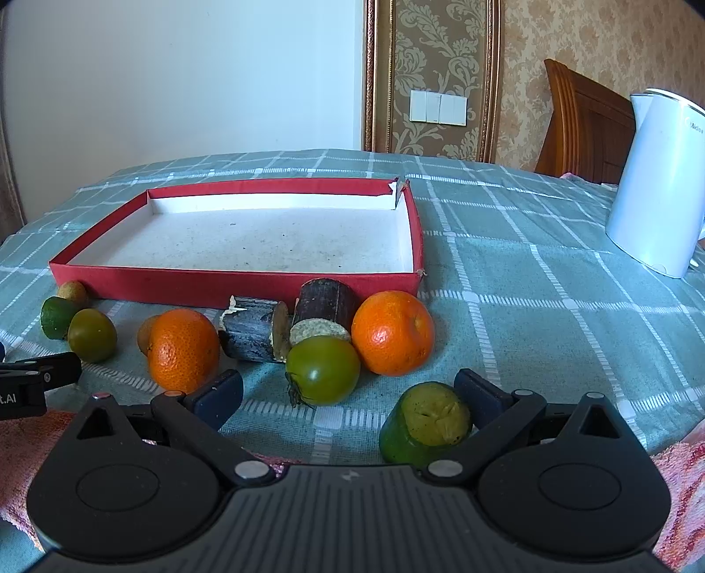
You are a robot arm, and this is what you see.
Using pixel coordinates with the origin at the top-left corner, does the cut green fruit located at [429, 418] have a smaller x value than the green tomato located at [321, 365]? -> no
With only rightward moves allowed in the camera's view, which of the cut green fruit located at [429, 418] or the green tomato located at [321, 365] should be moved to close the gap between them? -> the green tomato
